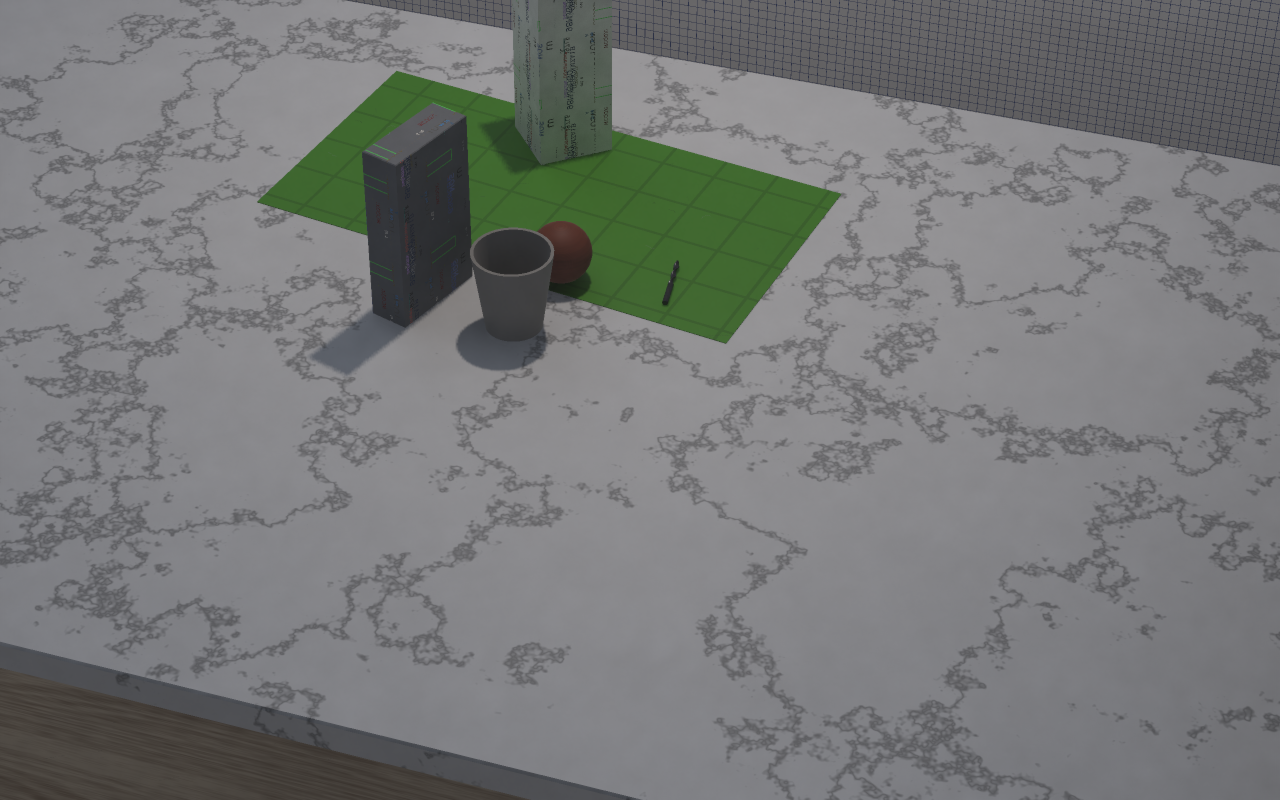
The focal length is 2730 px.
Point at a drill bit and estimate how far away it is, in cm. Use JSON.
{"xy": [670, 284], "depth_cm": 246.8}
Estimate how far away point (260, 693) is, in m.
2.067
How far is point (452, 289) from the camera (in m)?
2.466
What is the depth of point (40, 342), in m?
2.405
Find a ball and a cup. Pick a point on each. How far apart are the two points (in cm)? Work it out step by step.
Ball: at (568, 250), depth: about 244.0 cm
Cup: at (512, 281), depth: about 235.7 cm
Gap in the image plane: about 5.6 cm
Depth gap = 244.0 - 235.7 = 8.3 cm
Distance = sqrt(gap in the image plane^2 + depth gap^2) = sqrt(5.6^2 + 8.3^2) = 10.0 cm
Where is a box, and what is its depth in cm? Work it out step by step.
Position in the image: (418, 213)
Opposite edges: (413, 116), (421, 314)
Span in pixels = sqrt((421 - 413)^2 + (314 - 116)^2) = 198 px
Actual span: about 18.2 cm
Depth = focal length * actual span / span in pixels = 2730 * 18.2 / 198 = 250.9 cm
